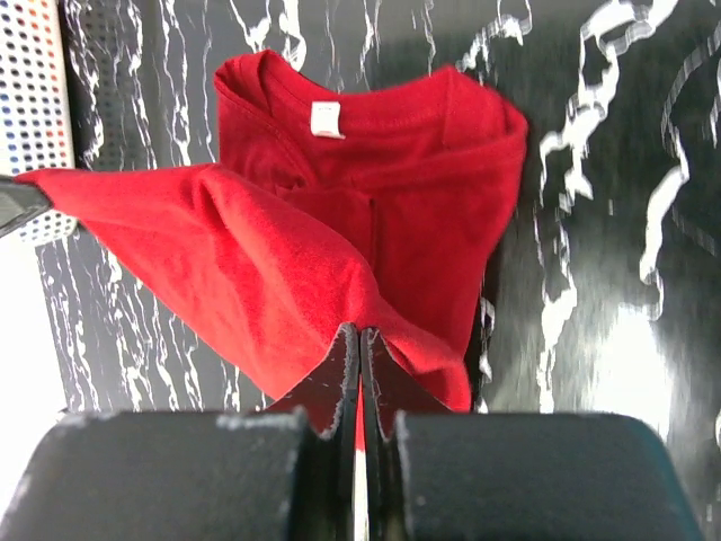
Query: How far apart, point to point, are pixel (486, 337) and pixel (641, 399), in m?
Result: Roughly 0.083 m in a straight line.
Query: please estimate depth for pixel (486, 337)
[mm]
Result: Pixel (486, 337) sits about 261 mm away.
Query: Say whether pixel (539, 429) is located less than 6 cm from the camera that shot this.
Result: Yes.
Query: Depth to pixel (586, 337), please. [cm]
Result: Estimated at 22.8 cm.
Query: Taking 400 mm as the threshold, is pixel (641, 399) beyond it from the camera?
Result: No.
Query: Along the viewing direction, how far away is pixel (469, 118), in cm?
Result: The camera is 22.9 cm from pixel (469, 118).
